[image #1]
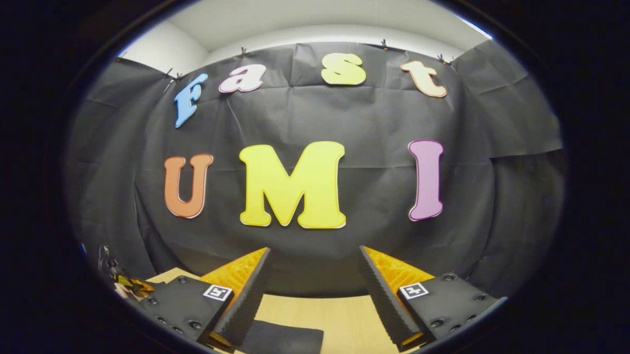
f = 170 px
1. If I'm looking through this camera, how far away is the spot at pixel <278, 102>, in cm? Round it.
62cm.
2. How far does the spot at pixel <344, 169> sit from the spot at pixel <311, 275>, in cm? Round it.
49cm.
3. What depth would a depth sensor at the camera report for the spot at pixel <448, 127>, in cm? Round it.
51cm.
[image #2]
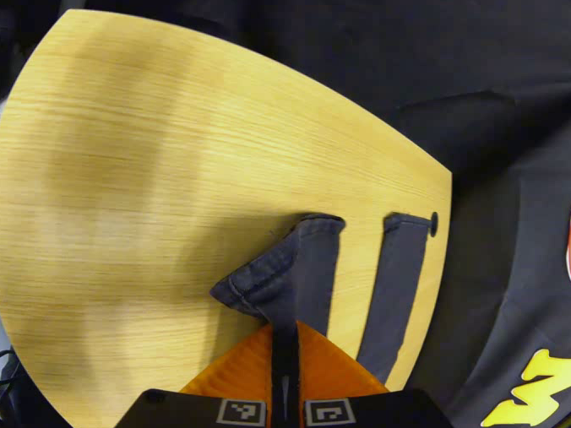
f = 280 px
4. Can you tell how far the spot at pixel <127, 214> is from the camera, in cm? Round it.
15cm.
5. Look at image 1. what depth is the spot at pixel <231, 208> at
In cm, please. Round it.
58cm.
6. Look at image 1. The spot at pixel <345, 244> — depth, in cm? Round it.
53cm.
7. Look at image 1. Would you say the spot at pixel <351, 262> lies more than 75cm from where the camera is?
No.
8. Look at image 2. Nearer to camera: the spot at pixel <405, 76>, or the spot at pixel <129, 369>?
The spot at pixel <129, 369>.
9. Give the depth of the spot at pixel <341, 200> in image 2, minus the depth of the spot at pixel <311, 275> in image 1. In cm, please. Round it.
-28cm.
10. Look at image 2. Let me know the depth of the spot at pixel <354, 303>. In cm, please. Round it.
33cm.
